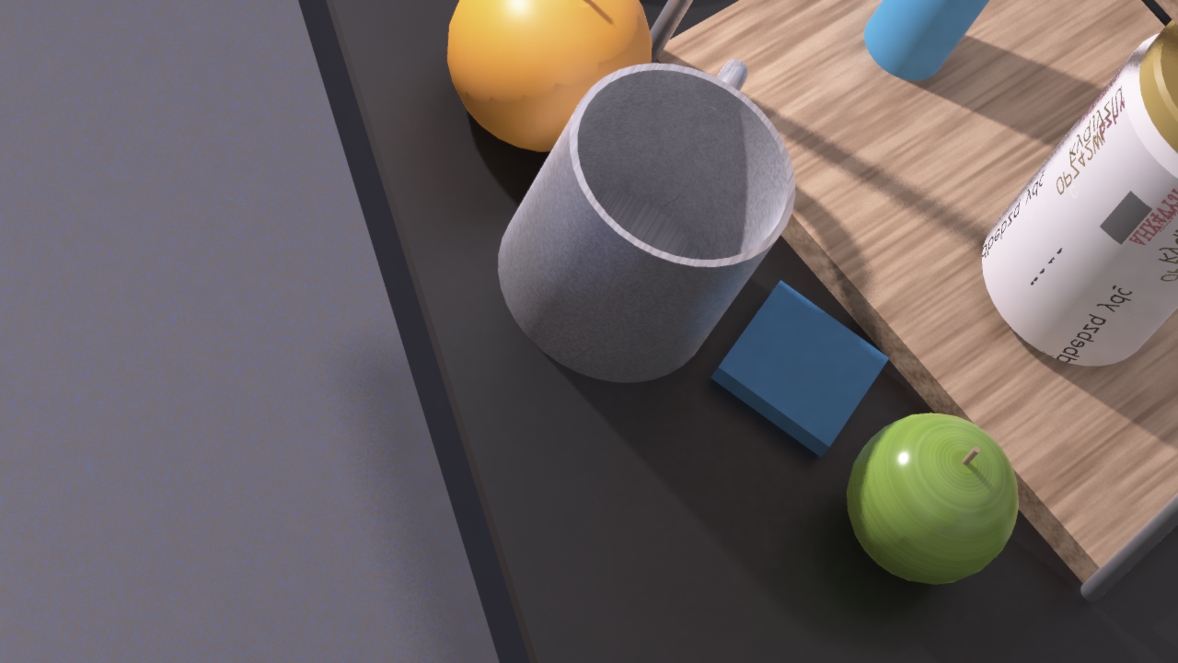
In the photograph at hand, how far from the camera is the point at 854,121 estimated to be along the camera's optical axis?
1308 millimetres

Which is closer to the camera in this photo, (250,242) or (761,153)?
(761,153)

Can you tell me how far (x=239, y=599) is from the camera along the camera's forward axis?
2.018 m

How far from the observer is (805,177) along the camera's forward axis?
128.5 cm

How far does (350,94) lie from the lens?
4.124ft

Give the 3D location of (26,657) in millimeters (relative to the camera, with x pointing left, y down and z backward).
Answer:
(342, 198, -1951)

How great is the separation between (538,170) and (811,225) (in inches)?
4.36

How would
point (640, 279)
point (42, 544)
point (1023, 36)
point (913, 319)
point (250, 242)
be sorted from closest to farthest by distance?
point (640, 279), point (913, 319), point (1023, 36), point (42, 544), point (250, 242)

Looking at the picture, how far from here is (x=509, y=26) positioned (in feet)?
3.968

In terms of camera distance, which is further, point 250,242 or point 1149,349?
point 250,242

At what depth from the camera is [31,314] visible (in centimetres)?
207.2

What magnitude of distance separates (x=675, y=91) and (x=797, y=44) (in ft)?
0.419

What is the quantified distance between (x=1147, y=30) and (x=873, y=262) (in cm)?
20.0

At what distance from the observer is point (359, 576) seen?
2.054 metres

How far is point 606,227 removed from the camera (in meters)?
1.150

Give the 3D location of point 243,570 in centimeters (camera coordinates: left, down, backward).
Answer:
(21.9, 15.1, -202.9)

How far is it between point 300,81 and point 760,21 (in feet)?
3.140
